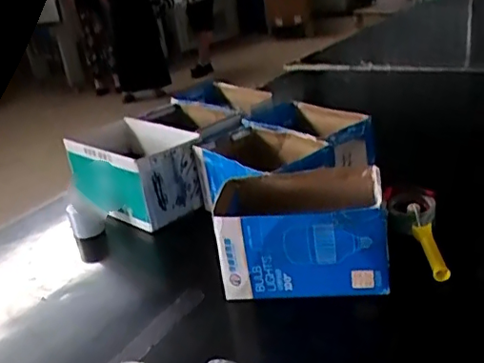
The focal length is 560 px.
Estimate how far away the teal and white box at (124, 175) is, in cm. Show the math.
Edge pixels: (71, 175), (197, 175)
Physical span ≈ 28.7 cm
Apparent span = 197 - 71 = 126 px
Distance from the camera = focal length × physical span / apparent span = 560 × 28.7 / 126 = 127.6 cm
